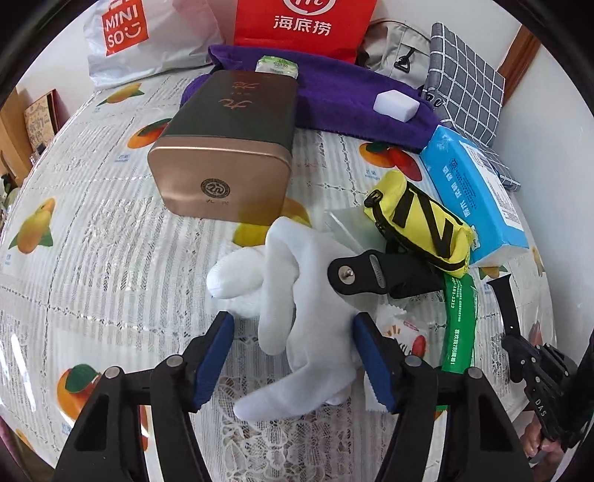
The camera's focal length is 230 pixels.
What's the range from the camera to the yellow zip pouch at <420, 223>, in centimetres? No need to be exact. roughly 15 cm
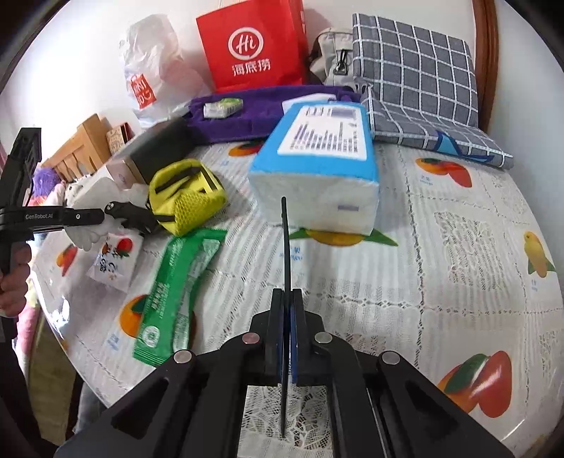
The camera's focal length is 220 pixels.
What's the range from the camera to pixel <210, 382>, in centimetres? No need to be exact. roughly 5 cm
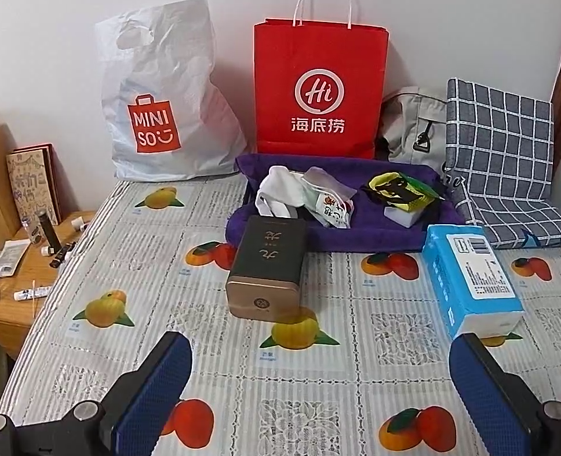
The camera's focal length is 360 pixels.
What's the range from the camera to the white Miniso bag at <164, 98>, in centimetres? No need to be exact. roughly 51 cm
